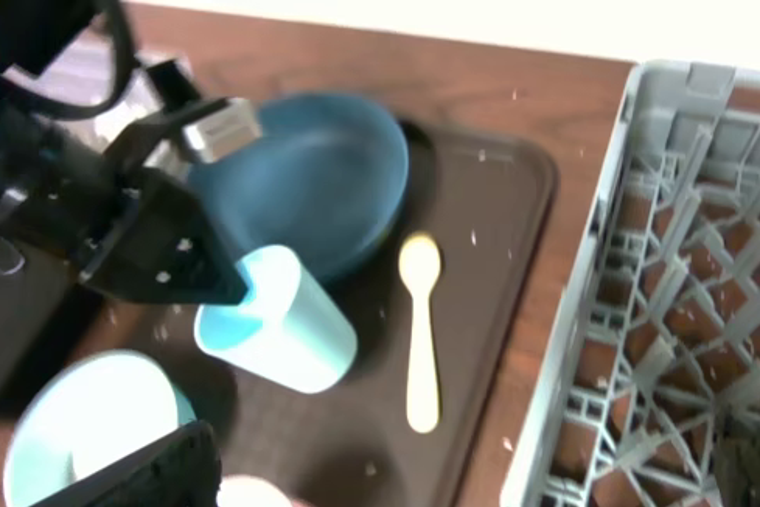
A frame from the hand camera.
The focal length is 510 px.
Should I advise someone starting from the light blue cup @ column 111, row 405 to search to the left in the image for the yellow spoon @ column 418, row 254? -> no
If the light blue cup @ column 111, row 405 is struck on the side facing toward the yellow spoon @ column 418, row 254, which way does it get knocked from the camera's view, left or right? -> left
